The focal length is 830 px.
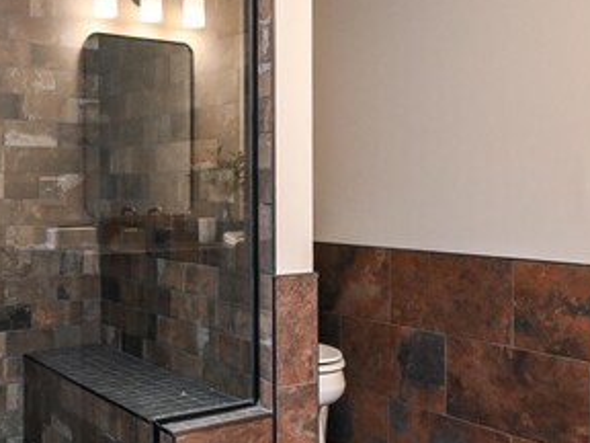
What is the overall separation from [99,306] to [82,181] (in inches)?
15.3

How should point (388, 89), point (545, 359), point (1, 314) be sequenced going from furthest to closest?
point (388, 89) → point (545, 359) → point (1, 314)

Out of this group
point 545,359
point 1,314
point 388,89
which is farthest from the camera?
point 388,89

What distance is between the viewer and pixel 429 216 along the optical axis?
351cm

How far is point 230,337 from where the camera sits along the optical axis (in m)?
2.57

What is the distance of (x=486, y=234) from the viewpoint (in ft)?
10.8

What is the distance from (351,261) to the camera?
3908 mm

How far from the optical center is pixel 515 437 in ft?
10.4

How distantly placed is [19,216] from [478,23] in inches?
76.5

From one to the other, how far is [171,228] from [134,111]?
0.38m

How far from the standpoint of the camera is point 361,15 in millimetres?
3809

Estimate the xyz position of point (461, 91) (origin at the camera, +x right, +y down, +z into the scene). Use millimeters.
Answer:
(669, -525, 3358)

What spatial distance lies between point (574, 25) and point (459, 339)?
128 centimetres

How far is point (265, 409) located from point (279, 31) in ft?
3.73

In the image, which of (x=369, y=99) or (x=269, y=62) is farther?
(x=369, y=99)

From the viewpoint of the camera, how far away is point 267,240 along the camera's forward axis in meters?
2.52

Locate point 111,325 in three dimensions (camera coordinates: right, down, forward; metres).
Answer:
(-0.56, 0.32, 2.53)

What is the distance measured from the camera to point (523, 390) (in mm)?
3139

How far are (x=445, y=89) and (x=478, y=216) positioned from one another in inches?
21.5

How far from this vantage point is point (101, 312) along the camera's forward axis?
99.0 inches

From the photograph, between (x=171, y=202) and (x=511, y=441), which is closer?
(x=171, y=202)

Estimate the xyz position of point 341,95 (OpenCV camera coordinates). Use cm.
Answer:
(22, -60, 395)

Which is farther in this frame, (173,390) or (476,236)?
(476,236)
